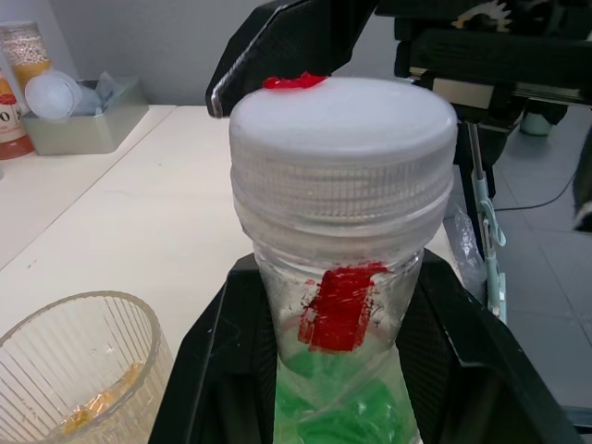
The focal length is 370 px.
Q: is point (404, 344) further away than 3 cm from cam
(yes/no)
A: yes
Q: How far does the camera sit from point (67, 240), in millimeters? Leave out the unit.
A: 355
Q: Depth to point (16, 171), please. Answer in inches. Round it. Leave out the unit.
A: 18
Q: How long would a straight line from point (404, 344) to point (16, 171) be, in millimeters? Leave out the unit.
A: 555
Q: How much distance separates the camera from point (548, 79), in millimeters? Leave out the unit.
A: 92
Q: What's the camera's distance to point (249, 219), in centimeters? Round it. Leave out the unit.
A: 6
